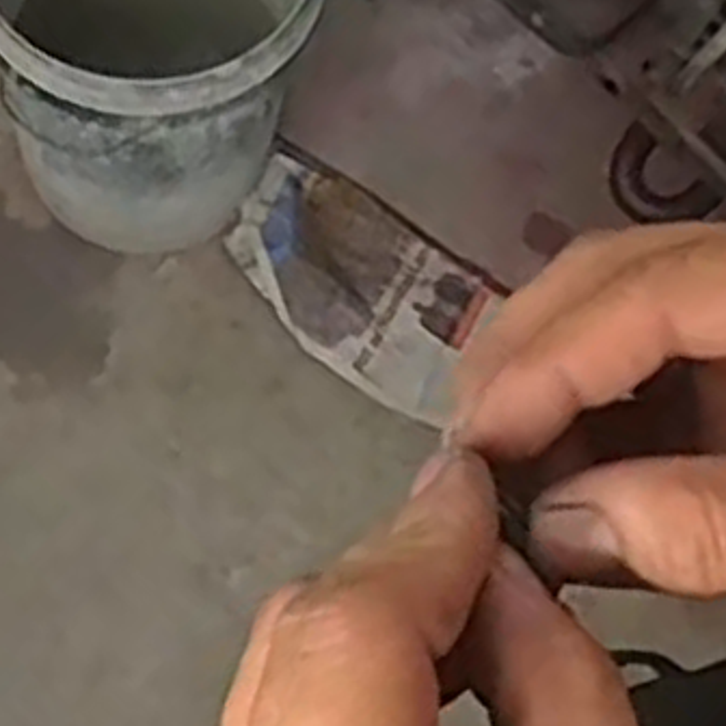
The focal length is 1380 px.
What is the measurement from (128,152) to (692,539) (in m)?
1.091

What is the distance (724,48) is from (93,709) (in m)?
0.837

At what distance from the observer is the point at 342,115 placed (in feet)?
5.356

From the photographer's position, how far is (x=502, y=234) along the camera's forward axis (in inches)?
63.26

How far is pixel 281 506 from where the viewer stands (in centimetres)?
143.0

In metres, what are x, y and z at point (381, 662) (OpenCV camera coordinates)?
(0.002, 0.045, 0.208)

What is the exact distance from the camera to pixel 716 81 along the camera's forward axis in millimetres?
966

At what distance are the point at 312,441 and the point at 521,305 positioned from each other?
1.181 metres

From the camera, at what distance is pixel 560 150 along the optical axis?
159.5 centimetres

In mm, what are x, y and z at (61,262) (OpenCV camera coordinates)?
(-329, -110, 1482)

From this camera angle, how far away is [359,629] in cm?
21.1

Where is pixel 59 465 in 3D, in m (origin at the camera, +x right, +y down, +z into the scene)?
(-0.315, 0.107, 1.407)

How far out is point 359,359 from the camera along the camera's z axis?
147.5cm

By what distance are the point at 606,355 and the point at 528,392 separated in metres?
0.015

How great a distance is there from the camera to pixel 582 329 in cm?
25.1

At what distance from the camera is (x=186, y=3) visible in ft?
4.585

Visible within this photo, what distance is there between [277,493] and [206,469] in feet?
0.256

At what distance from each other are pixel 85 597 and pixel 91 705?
107 millimetres
